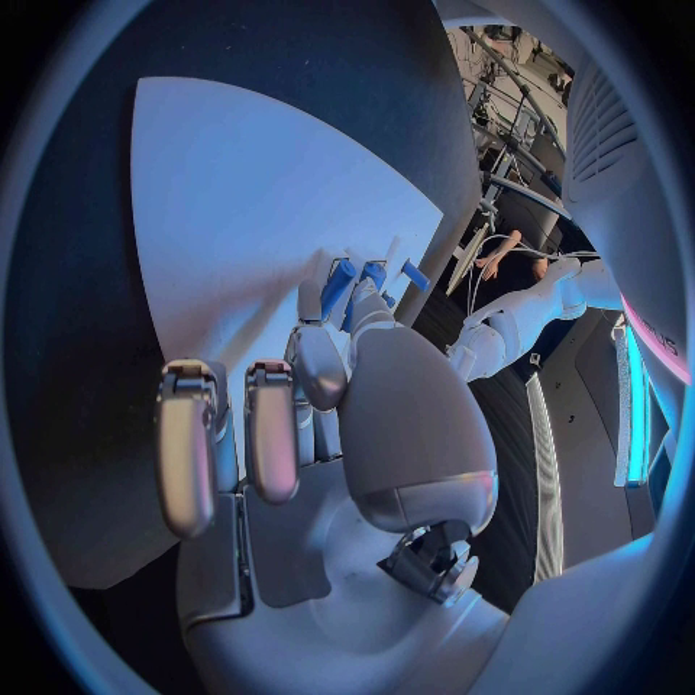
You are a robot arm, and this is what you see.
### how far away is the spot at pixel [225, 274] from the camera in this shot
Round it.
9 centimetres

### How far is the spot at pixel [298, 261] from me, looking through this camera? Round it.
13 centimetres

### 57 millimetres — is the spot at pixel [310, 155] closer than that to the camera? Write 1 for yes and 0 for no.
0

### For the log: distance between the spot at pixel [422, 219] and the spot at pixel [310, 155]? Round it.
21 centimetres

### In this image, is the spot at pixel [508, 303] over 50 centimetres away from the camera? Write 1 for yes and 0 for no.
0

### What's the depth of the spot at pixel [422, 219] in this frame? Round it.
24 centimetres

